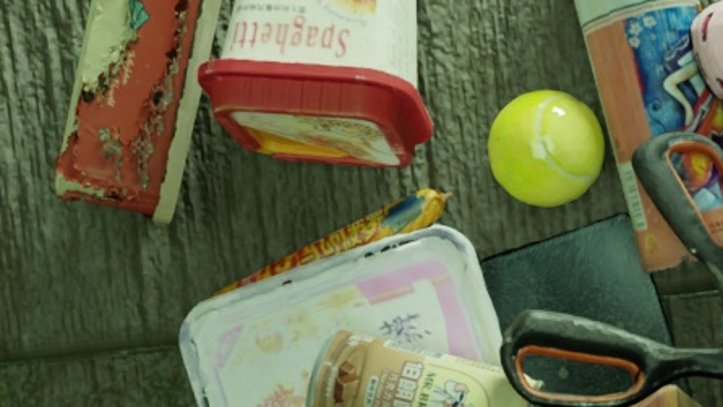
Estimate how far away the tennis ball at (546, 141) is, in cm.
83.0
